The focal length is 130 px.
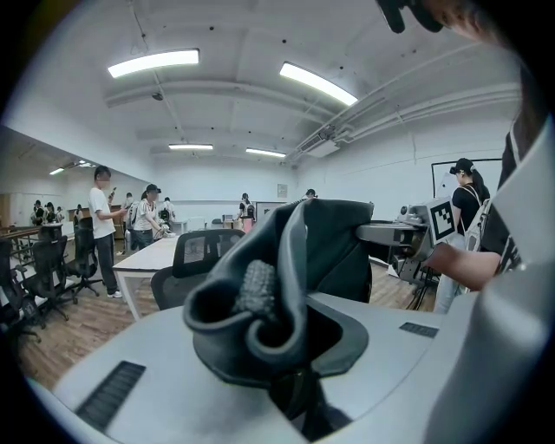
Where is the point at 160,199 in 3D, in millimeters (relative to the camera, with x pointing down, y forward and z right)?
(-693, 3748, -4220)

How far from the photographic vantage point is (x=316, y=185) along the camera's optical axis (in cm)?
439.6

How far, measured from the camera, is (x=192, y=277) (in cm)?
44.0

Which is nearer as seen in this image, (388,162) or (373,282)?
(373,282)

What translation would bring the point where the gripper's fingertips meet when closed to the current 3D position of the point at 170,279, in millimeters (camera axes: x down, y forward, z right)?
(176, 275, -415)

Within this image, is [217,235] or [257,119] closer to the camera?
[217,235]

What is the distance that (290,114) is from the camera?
106.92 inches

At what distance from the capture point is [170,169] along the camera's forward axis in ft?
12.33

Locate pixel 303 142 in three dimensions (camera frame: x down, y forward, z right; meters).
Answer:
(-2.125, 3.300, 0.684)

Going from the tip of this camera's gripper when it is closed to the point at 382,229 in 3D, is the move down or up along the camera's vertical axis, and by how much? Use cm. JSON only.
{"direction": "up", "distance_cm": 3.7}

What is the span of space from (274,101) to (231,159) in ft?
9.53

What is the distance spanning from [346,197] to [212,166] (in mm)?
4567

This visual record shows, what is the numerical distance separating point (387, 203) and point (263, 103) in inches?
126.85

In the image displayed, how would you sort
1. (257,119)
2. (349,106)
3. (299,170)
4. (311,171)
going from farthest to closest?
(299,170)
(311,171)
(257,119)
(349,106)

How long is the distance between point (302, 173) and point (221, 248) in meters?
5.20

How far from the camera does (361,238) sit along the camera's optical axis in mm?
186

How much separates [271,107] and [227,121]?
138.3cm

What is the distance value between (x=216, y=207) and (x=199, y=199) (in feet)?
2.34

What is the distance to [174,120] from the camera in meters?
2.22

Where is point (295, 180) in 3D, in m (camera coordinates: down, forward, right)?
(-1.654, 5.484, 0.726)

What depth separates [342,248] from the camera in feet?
0.59

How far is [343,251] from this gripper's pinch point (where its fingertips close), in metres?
0.12

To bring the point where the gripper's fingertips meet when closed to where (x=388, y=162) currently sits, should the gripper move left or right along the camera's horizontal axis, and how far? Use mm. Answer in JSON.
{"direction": "right", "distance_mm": 2246}

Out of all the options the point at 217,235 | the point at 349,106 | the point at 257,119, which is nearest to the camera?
the point at 217,235

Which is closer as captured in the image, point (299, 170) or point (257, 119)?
point (257, 119)

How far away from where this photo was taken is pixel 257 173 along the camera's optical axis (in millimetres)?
4917

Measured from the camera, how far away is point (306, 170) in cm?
490.3
